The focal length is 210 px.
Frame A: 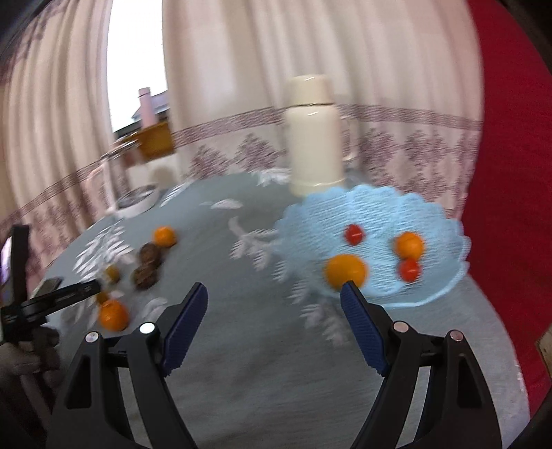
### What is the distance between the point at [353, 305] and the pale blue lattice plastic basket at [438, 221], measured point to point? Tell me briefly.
About 0.211 meters.

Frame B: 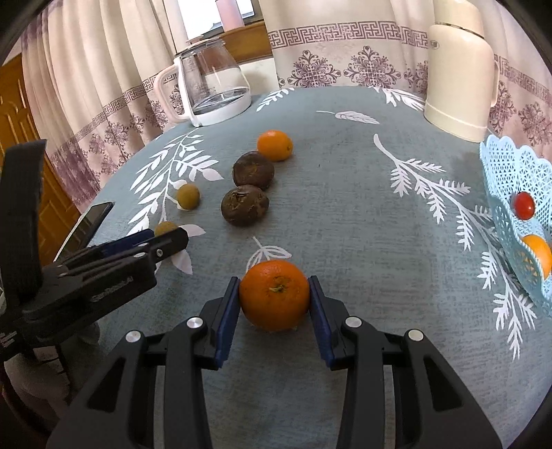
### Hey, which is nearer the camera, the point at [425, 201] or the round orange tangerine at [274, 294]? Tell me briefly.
Pretty sure it's the round orange tangerine at [274, 294].

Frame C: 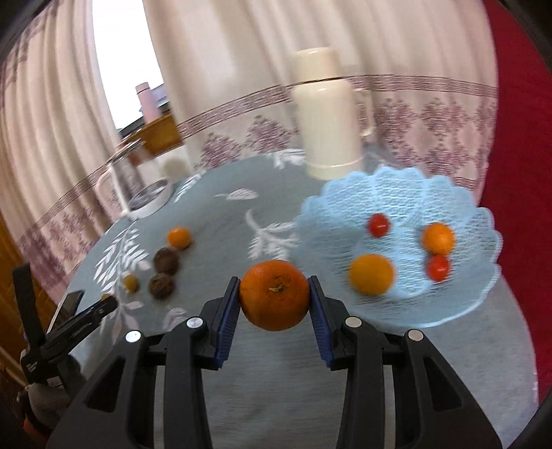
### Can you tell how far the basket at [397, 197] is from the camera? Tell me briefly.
Depth: 0.246 meters.

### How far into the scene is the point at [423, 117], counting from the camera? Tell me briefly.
Estimated at 0.503 meters.

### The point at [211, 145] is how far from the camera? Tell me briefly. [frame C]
It's about 0.592 meters away.

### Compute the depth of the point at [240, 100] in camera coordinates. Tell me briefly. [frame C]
Its depth is about 0.520 meters.

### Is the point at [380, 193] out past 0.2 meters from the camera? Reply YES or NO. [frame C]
YES.

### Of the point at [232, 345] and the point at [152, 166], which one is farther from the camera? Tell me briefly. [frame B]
Probably the point at [152, 166].

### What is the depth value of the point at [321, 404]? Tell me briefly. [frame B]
Roughly 0.080 meters.

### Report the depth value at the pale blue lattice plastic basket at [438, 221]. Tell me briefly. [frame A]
0.210 meters.

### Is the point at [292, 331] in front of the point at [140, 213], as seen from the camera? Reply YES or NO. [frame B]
YES.

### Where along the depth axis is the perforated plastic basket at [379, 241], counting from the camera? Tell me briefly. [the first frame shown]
It's about 0.264 meters away.

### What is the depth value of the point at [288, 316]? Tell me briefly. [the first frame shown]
0.191 meters or so.

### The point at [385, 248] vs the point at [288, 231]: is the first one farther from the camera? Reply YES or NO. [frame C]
NO.

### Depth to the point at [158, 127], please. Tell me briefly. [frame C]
Its depth is about 0.585 meters.

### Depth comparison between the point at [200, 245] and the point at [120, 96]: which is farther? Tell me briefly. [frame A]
Looks like the point at [120, 96].

